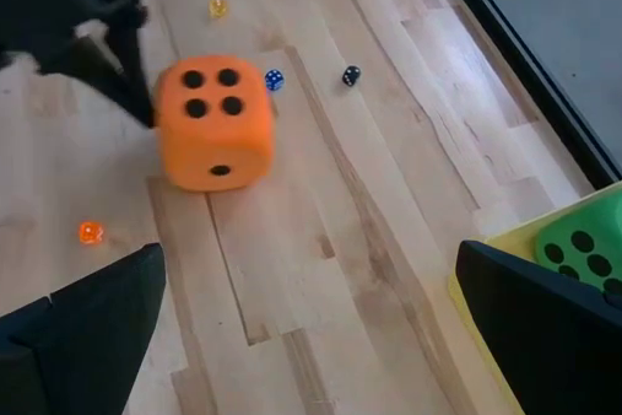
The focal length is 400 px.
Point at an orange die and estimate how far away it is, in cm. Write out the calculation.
Location: (210, 95)
Opposite edges: (207, 57), (223, 190)
Size in the image = √((223 − 207)² + (190 − 57)²) = 134 px
True size ≈ 10.0 cm
Distance from the camera = focal length × true size / size in the image = 400 × 10.0 / 134 = 29.9 cm
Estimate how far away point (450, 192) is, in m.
0.36
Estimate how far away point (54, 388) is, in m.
0.06
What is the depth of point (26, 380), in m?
0.06
